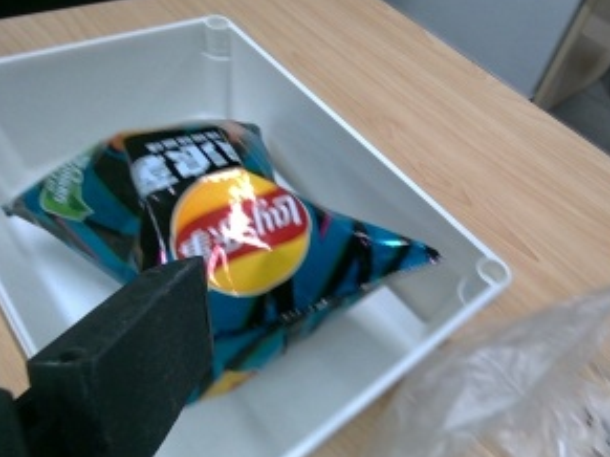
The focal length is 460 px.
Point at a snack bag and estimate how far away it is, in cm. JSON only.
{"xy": [170, 196], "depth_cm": 18.9}
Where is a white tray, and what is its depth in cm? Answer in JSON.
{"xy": [24, 107], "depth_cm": 29.1}
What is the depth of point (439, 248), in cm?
27.3
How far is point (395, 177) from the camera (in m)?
0.278
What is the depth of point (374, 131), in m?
0.424
